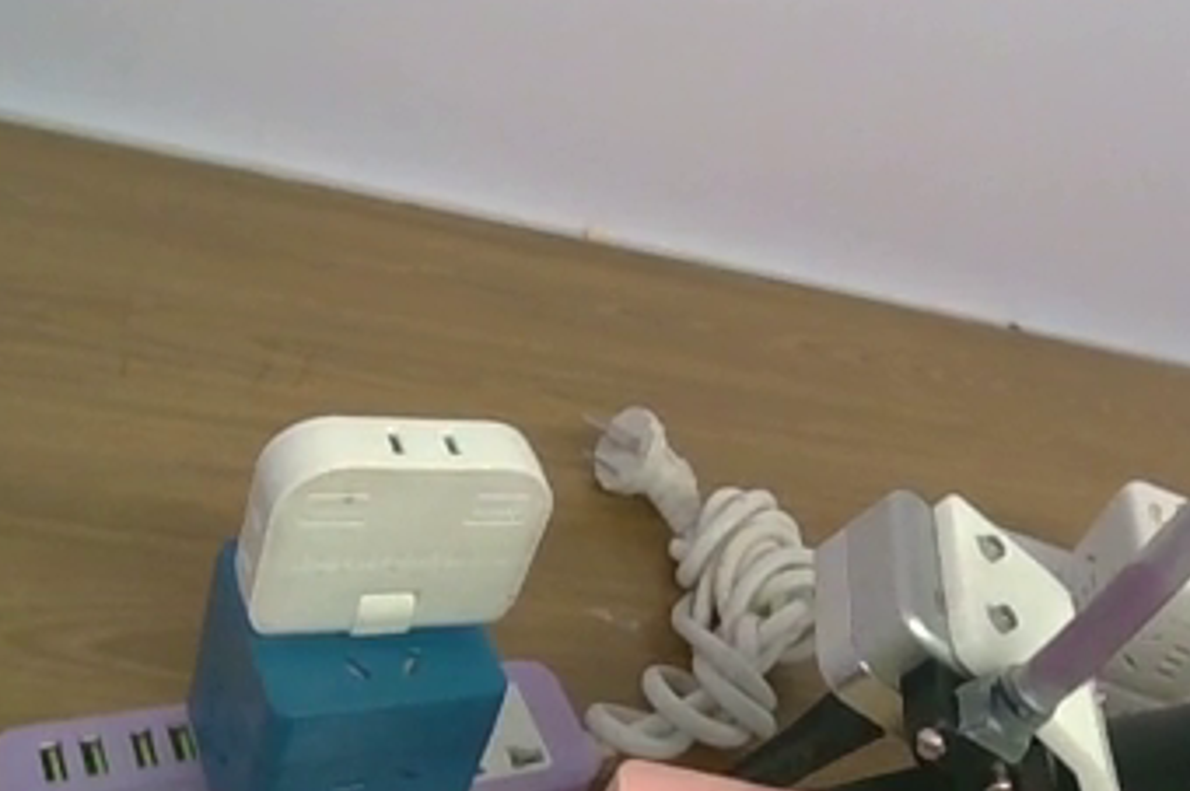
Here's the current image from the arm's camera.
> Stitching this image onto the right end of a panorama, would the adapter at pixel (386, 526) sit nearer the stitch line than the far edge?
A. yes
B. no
A
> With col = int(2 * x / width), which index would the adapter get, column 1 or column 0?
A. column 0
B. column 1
A
